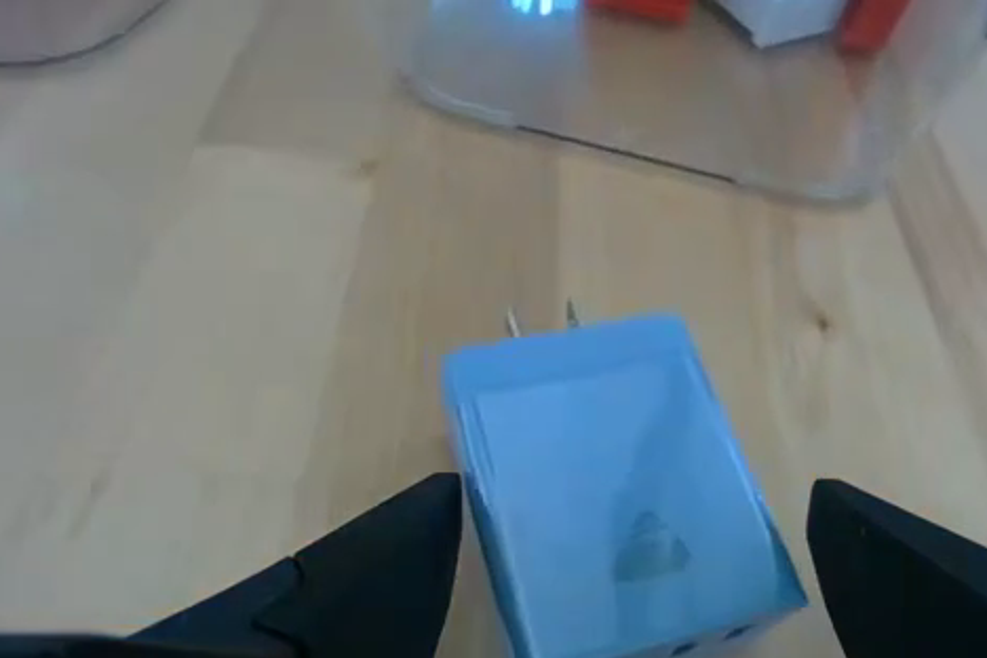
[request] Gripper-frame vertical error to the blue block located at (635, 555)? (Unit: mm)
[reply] 2 mm down.
